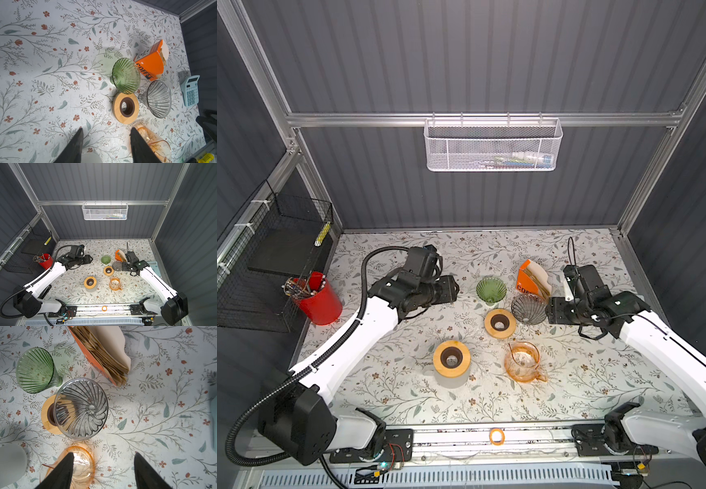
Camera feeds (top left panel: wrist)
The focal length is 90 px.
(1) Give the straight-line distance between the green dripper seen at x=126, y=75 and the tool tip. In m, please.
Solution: Approx. 0.231 m
